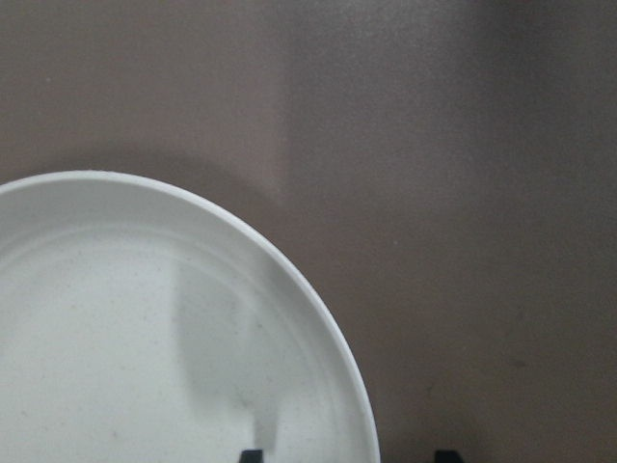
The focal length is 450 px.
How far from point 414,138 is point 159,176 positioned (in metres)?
0.10

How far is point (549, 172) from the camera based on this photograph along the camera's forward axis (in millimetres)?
159

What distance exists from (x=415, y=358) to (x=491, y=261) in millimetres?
45

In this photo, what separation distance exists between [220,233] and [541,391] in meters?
0.13

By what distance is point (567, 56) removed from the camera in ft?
0.52

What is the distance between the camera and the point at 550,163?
6.25 inches

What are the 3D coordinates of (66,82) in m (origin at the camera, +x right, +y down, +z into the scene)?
(-0.099, -0.060, 0.181)

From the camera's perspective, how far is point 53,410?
0.580 ft

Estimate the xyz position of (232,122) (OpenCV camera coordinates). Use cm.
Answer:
(-3.0, -4.2, 17.3)

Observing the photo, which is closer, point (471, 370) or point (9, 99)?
point (471, 370)

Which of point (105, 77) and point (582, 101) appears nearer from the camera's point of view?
point (582, 101)

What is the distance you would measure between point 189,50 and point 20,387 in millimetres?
150

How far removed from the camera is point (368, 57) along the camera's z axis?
0.17 m

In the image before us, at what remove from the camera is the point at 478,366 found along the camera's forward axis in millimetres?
163

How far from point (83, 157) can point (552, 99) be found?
180 millimetres

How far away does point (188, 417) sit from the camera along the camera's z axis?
17.0 cm

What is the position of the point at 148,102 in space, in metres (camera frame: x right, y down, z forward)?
(-0.064, -0.051, 0.177)

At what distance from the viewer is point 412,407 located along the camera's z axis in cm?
16.6

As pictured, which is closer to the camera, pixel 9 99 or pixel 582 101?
pixel 582 101

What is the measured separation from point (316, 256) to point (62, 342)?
106 mm

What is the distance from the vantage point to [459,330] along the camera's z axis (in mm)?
164
